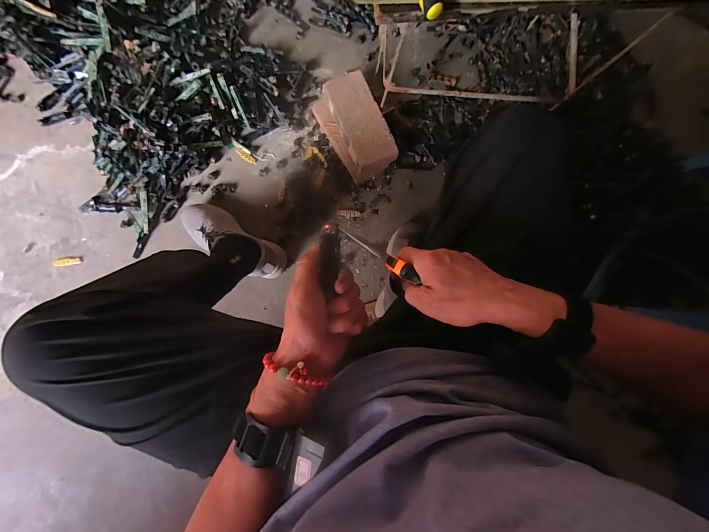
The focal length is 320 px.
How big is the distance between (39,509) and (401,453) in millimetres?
910

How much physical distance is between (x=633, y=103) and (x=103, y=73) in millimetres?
1279

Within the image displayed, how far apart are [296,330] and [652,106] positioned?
3.530 feet

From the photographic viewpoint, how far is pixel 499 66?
826mm

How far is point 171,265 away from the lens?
508 millimetres

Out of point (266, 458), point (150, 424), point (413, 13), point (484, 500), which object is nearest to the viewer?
point (484, 500)

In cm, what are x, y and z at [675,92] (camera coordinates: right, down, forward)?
(81.3, -43.9, 80.0)

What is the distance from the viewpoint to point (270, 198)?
0.784 m

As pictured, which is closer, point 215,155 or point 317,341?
point 317,341

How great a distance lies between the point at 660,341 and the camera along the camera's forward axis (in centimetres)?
25.1

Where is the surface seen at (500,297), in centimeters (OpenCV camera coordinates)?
(12.9, 2.8, 28.1)

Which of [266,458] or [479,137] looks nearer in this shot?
[266,458]

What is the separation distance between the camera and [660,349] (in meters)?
0.254

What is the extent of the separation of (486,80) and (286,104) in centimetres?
52.1

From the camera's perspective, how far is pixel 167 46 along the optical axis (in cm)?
72.8

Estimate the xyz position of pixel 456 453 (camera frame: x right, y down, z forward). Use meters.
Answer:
(0.079, 0.144, 0.243)

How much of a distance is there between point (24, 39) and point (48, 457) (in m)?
0.903

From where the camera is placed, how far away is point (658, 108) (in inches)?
31.78

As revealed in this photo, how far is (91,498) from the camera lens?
2.284 ft

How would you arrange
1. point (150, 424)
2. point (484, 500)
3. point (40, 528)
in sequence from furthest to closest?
point (40, 528), point (150, 424), point (484, 500)

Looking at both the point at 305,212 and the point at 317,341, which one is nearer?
the point at 317,341

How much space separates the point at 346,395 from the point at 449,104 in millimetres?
792

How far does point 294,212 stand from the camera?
31.17 inches
